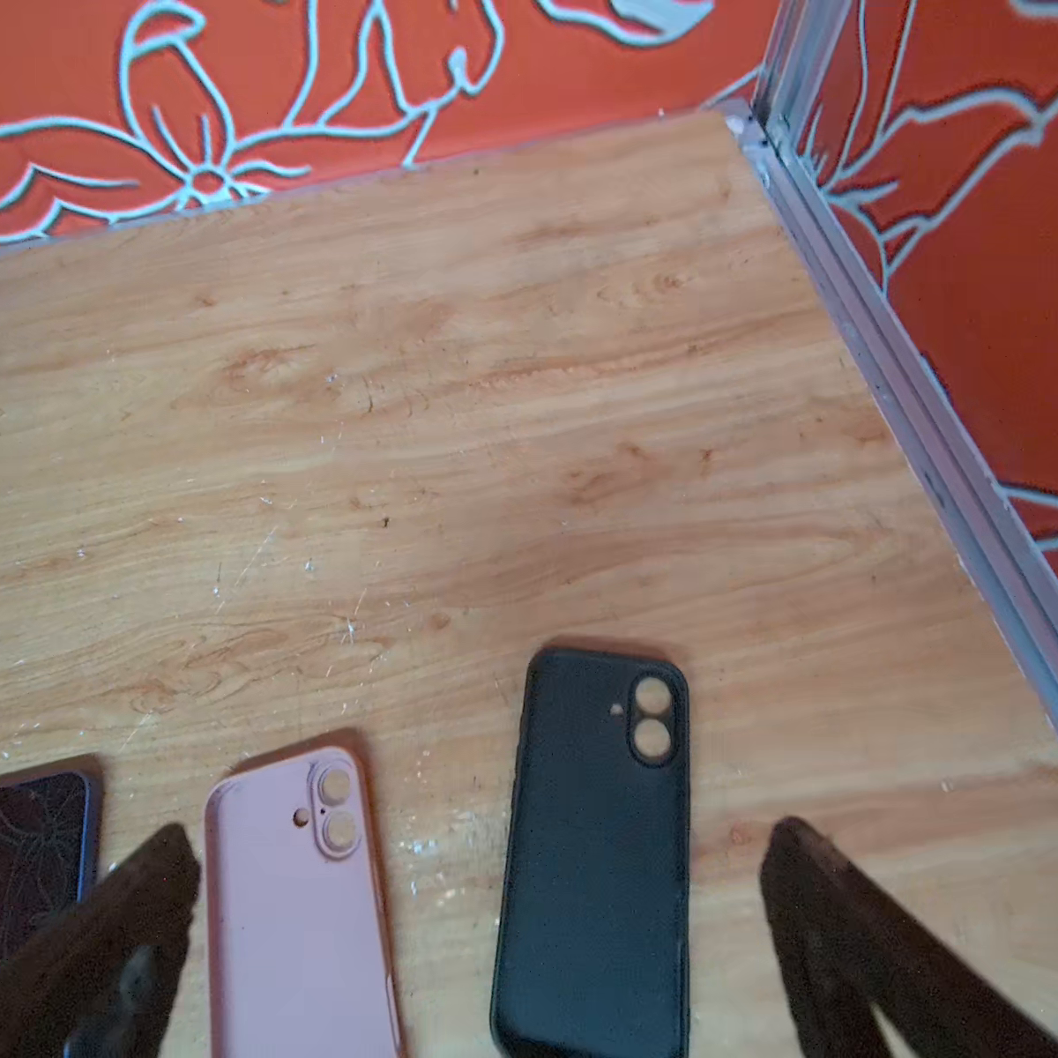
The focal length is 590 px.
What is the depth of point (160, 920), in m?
0.085
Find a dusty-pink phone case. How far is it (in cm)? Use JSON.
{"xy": [299, 945], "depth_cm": 25.0}
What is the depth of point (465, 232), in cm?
43.0
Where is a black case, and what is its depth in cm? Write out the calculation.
Position in the image: (592, 945)
Endpoints: (508, 852), (688, 853)
Span in pixels = sqrt((688 - 508)**2 + (853 - 852)**2) = 180 px
Real span ~ 7.7 cm
Distance = focal length * real span / span in pixels = 590 * 7.7 / 180 = 25.2 cm
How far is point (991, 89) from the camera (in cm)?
31.1
